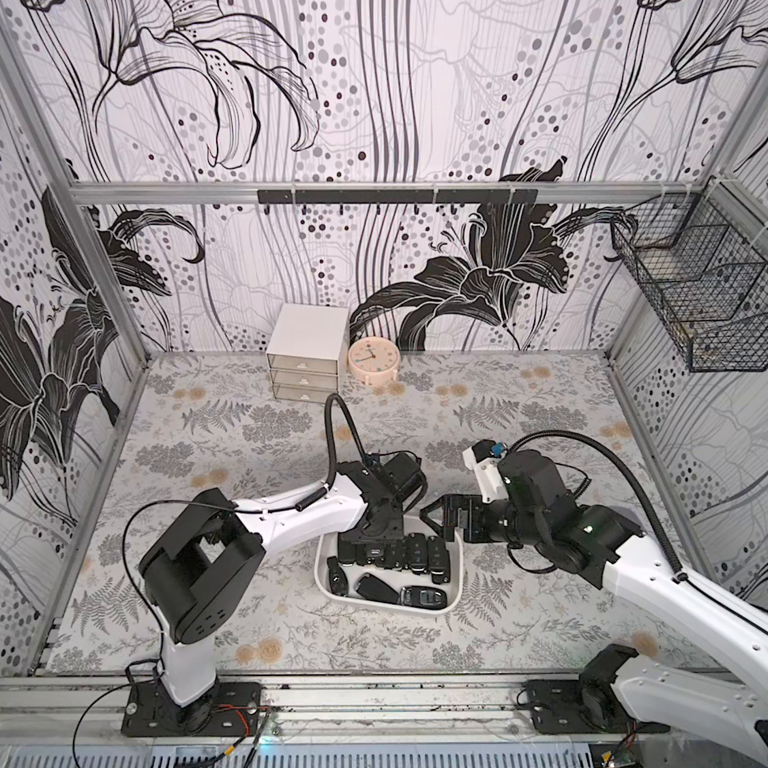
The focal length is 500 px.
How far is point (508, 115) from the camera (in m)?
0.853
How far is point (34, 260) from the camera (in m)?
0.861
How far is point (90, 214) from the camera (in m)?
0.980
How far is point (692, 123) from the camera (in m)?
0.869
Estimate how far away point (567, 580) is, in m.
0.875
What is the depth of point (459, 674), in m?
0.795
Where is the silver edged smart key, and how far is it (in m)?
(419, 596), 0.845 m
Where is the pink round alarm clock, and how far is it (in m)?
(372, 361), 1.188 m
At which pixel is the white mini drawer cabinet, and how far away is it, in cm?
(308, 344), 107.2 cm
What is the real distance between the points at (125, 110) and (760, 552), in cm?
129.1
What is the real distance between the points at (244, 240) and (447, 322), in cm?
50.6
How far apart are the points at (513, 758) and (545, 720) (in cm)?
7.1
